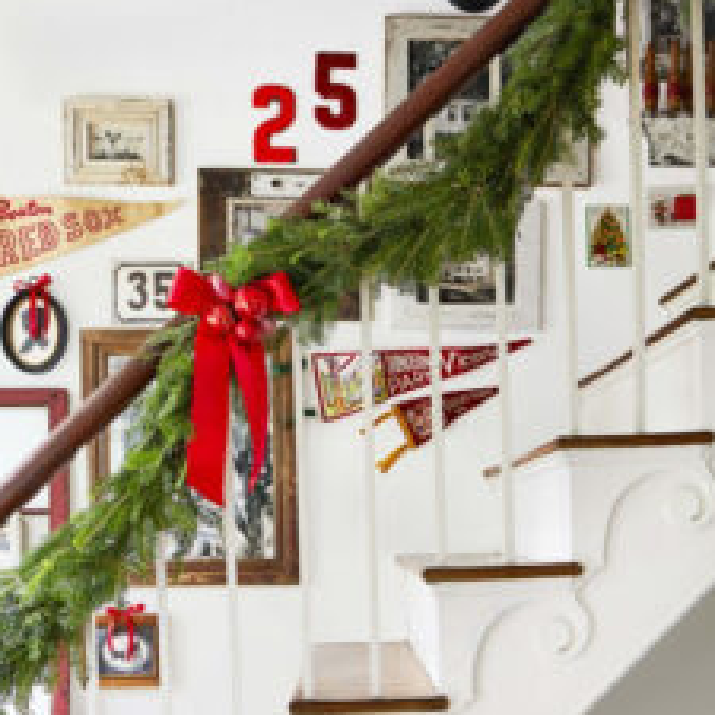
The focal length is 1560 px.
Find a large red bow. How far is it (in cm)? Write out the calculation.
Location: (217, 360)
Opposite edges: (217, 503), (236, 290)
Size in the image = sqrt((236 - 217)**2 + (503 - 290)**2) = 214 px
True size ~ 31.1 cm
Depth = focal length * true size / size in the image = 1560 * 31.1 / 214 = 226.7 cm
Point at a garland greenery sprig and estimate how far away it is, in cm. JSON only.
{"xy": [319, 284], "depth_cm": 234.9}
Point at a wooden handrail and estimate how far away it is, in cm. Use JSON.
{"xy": [300, 208], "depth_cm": 241.7}
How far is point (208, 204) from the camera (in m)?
3.57
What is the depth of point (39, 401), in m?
3.55
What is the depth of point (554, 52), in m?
2.28
